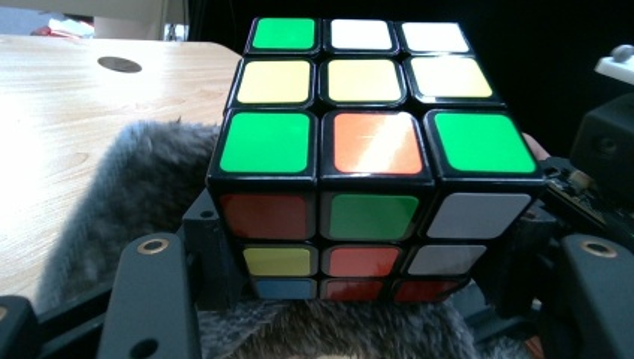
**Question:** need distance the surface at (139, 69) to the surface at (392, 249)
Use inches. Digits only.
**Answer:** 17.9

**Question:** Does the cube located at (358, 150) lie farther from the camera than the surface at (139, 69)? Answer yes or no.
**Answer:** no

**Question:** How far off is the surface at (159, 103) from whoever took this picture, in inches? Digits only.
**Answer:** 14.5

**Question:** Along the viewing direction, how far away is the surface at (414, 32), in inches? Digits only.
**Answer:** 3.5

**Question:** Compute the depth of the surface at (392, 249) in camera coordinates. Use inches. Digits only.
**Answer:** 3.2

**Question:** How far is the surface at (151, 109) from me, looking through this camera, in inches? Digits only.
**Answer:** 13.9

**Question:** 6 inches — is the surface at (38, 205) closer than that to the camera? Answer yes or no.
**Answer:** no

